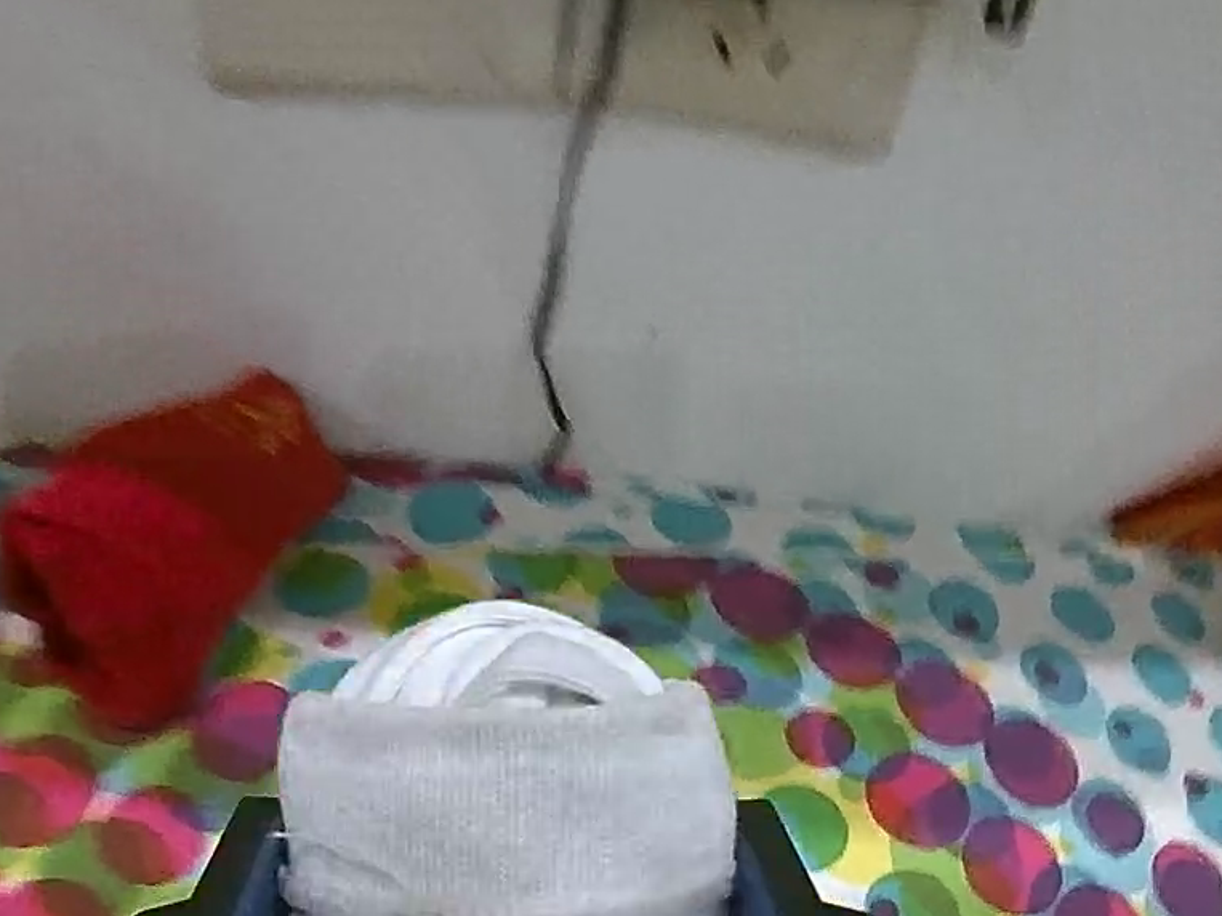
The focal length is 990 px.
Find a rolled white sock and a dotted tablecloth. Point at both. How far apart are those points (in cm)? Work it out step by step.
Rolled white sock: at (510, 847), depth ≈ 9.9 cm
Dotted tablecloth: at (990, 847), depth ≈ 21.3 cm
Difference across the image ≈ 12.4 cm
Depth difference = 21.3 - 9.9 = 11.4 cm
Total distance = √(difference across the image² + depth difference²) = √(12.4² + 11.4²) = 16.8 cm
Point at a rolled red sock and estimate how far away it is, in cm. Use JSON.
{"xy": [157, 527], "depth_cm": 20.6}
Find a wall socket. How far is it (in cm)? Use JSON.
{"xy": [574, 31], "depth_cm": 20.4}
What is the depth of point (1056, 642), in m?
0.266
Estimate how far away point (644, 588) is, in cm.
26.8
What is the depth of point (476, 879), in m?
0.099
